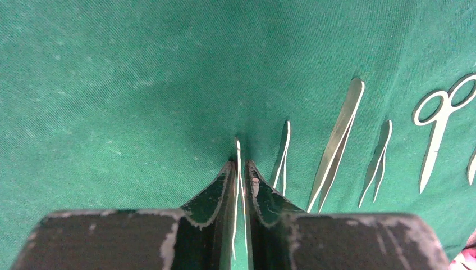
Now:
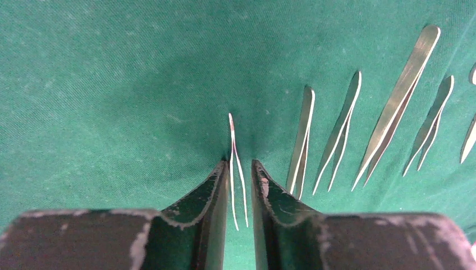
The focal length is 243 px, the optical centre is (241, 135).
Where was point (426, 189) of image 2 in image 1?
hidden
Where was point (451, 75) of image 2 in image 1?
[389, 119]
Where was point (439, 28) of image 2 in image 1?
[362, 82]
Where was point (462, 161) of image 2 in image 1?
[421, 191]
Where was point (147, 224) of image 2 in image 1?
on the gripper
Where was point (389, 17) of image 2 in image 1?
[308, 73]
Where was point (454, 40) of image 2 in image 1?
[386, 89]
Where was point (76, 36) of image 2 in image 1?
out of view
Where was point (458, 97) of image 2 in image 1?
[404, 136]
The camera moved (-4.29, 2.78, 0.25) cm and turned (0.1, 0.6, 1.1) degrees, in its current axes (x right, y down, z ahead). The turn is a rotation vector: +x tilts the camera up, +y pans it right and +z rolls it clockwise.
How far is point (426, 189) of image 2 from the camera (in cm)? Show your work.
In image 1: hidden, so can't triangulate
Estimated depth ≈ 26.1 cm
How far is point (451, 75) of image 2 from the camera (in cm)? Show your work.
In image 1: (389, 119)
Lens distortion: small
With the camera's turn undone = (389, 119) rotated by (-0.1, -0.6, -1.1) degrees = (385, 117)
Shift in x = 385 - 451 = -66 px
Pixels from centre = 385 - 241 = 144 px
Depth = (focal length * move right - pixels from centre * move ahead) / shift = (243 * (-4.29) - 144 * 0.25) / (-66) = (-1042.47 - 36) / (-66) = -1078.47 / (-66) = 16.3 cm
